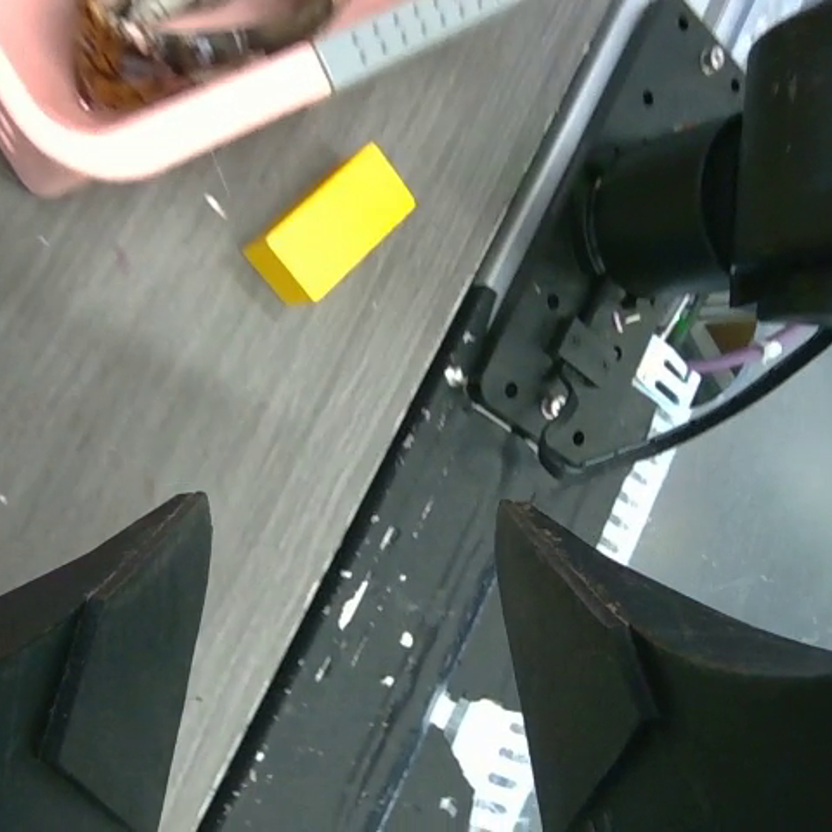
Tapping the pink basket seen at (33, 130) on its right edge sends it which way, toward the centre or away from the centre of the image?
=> Away from the centre.
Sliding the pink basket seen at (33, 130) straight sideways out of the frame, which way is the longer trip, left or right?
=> Right.
